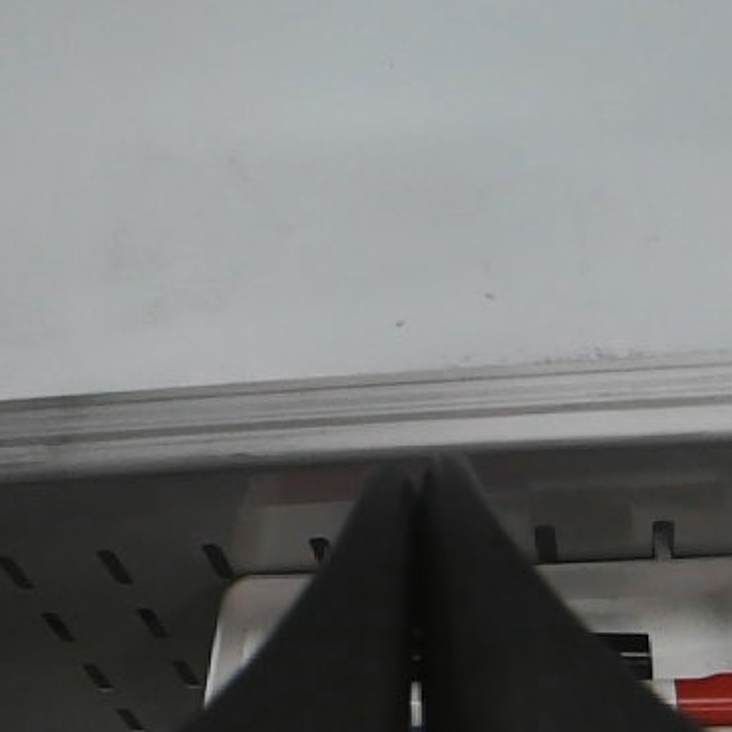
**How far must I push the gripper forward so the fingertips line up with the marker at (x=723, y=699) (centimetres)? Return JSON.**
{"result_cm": 15.1}

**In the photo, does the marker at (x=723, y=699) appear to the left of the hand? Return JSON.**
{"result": false}

